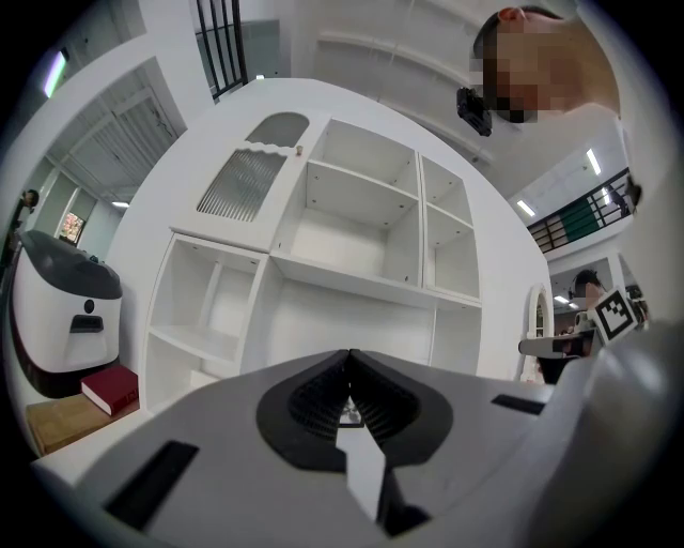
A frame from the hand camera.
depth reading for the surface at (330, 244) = 0.65 meters
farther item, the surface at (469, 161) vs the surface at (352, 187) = the surface at (469, 161)
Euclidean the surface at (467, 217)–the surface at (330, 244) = 0.61 meters
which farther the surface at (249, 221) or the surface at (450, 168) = the surface at (450, 168)
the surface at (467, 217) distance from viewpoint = 0.58 meters
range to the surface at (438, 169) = 0.62 meters
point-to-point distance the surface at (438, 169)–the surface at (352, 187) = 0.48 meters
